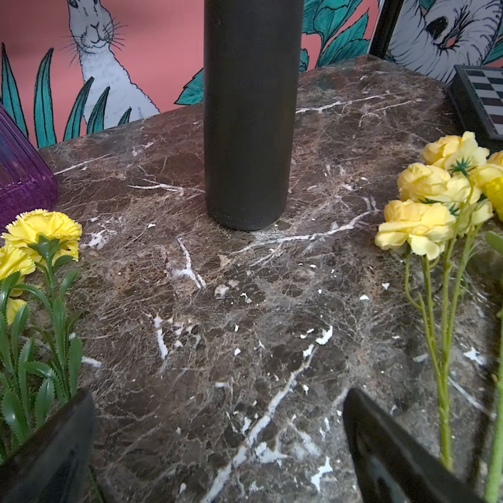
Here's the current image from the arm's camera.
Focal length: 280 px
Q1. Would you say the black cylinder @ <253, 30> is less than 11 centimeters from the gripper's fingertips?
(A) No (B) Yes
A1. A

